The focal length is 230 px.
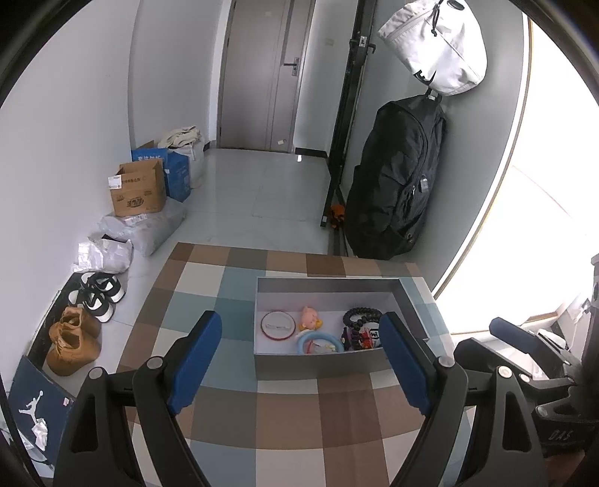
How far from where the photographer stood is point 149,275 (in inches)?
32.02

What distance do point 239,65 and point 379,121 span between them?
2128 millimetres

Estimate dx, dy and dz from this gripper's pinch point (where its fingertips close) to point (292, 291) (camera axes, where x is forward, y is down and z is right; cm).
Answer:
(13.9, 0.7, -0.7)

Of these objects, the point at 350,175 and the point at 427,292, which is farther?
the point at 350,175

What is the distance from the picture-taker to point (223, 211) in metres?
1.26

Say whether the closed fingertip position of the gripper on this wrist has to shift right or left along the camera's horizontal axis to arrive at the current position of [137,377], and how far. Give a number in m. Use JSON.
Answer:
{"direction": "left", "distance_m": 0.054}

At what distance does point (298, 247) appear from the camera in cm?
110.4

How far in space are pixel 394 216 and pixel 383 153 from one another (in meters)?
0.15

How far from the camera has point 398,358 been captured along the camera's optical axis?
8.5 centimetres

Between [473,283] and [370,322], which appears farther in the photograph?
[473,283]

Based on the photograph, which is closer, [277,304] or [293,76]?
[277,304]

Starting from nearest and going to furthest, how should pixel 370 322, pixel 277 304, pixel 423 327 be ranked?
pixel 423 327
pixel 370 322
pixel 277 304

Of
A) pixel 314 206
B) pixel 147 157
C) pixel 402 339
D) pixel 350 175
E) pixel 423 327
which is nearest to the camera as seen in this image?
pixel 402 339

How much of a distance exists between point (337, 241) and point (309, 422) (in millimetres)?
1046

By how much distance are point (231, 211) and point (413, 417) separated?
1.27 metres

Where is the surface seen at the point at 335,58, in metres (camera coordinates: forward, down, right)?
(1.651, -1.957, 0.361)

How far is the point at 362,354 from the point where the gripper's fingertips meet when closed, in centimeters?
10.6

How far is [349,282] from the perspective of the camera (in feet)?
0.89

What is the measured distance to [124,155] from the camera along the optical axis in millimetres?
884

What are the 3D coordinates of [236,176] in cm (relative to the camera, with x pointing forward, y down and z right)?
(166.9, -61.0, -48.3)

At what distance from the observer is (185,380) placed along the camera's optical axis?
0.07 metres

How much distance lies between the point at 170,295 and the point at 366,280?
0.26m

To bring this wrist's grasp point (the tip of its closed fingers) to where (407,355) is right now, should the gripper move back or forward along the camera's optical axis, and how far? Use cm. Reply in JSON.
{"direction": "back", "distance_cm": 5.3}

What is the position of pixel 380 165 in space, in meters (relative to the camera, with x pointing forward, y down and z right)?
(0.481, -0.209, 0.189)

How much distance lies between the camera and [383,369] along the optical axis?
0.775 feet

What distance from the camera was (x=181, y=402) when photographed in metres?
0.06

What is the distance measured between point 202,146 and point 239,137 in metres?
1.03
